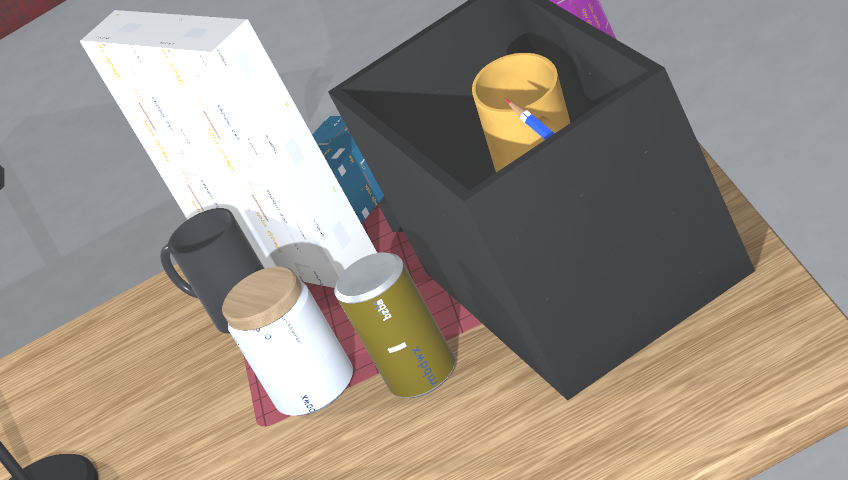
Prompt: What depth does the camera see the mug located at (210, 259) at?
Response: 219 centimetres

Prompt: Need depth of the jar located at (287, 341) from the camera.
Response: 202 centimetres

Prompt: What depth does the camera see the box located at (229, 136) at?
Response: 216 centimetres

Prompt: depth from camera for the can located at (395, 325)
Response: 198 centimetres

Prompt: I want the one farther from the camera, the surface at (352, 241) or the surface at (836, 319).
Response: the surface at (352, 241)

Prompt: Let me check the distance from the can located at (395, 325) to the box located at (229, 136).
Response: 30 centimetres

